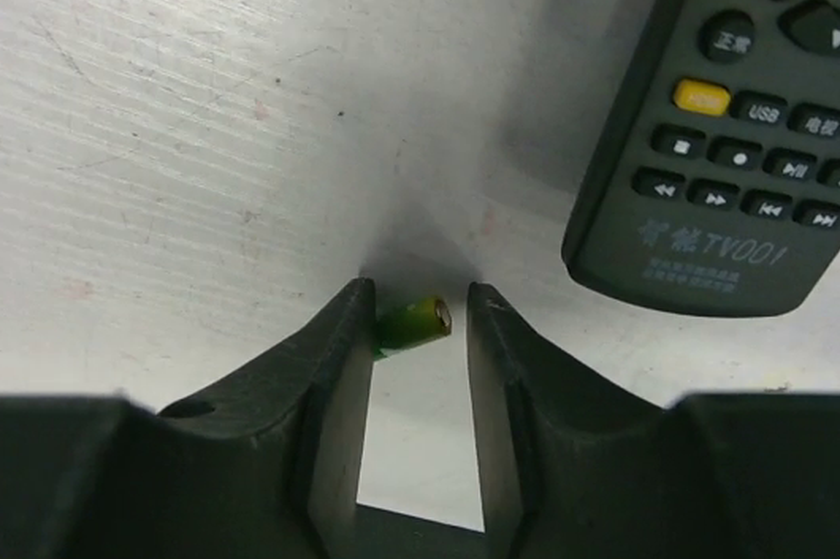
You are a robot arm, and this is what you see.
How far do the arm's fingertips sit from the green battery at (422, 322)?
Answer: The fingertips are 0.8 cm from the green battery at (422, 322).
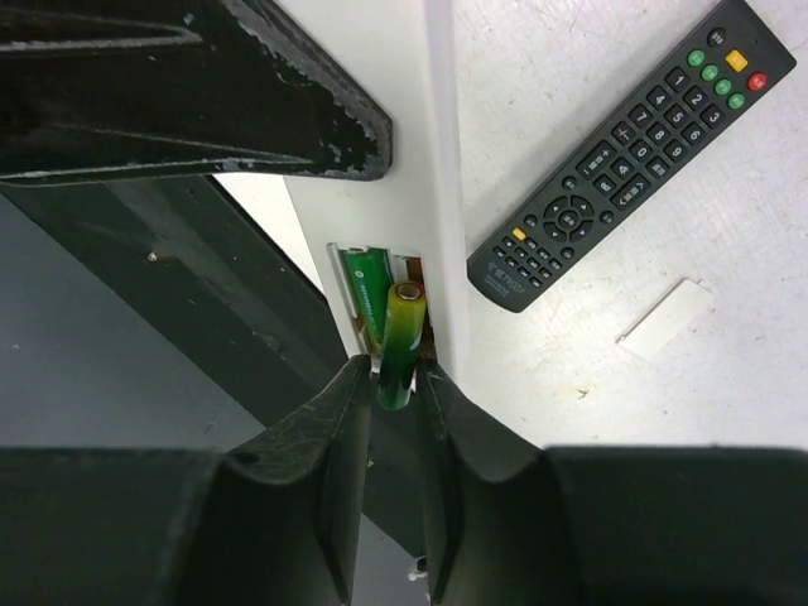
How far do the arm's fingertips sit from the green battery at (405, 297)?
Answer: The fingertips are 3.2 cm from the green battery at (405, 297).
